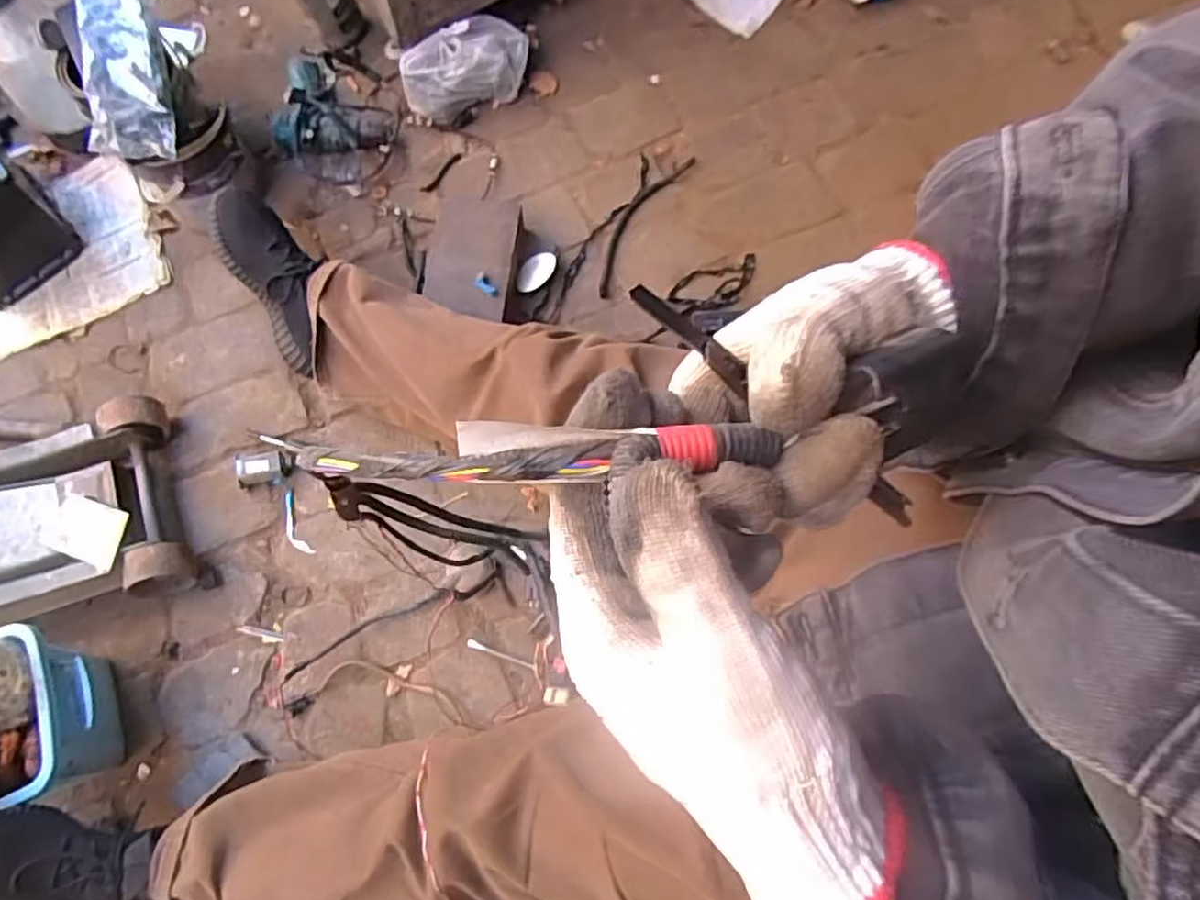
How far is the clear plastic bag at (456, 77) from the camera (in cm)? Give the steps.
Opposite edges: (402, 91), (530, 43)
Actual size ≈ 20.3 cm
Size in the image = √((530 − 402)² + (91 − 43)²) = 137 px
Focal length ≈ 710 px
Depth = focal length × actual size / size in the image = 710 × 20.3 / 137 = 105.2 cm
